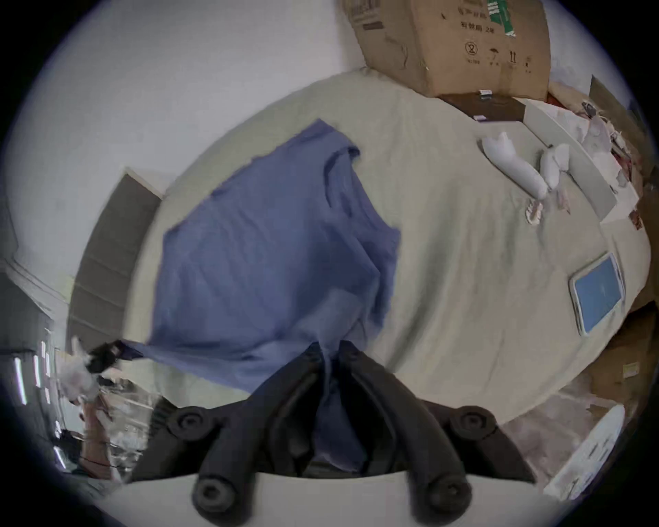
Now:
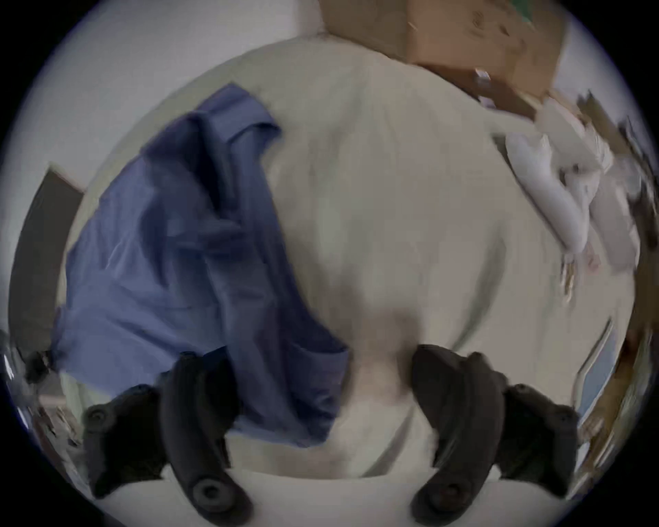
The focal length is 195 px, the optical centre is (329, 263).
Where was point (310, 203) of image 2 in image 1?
[383, 186]
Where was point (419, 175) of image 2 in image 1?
[428, 171]
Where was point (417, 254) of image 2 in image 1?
[428, 199]
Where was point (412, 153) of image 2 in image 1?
[425, 161]
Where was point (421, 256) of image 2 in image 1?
[429, 200]
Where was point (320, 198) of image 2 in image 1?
[387, 184]
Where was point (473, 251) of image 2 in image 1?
[455, 197]
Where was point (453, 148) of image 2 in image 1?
[447, 155]
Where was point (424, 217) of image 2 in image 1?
[430, 186]
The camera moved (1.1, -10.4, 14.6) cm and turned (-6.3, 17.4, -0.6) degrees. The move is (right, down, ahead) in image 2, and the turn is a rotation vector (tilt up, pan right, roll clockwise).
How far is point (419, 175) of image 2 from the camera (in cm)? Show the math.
Same point in image 1: (428, 171)
Lens distortion: too large to triangulate
Depth ≈ 11.1 cm
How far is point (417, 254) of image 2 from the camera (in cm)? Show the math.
Same point in image 1: (428, 199)
Lens distortion: too large to triangulate
Depth ≈ 9.8 cm
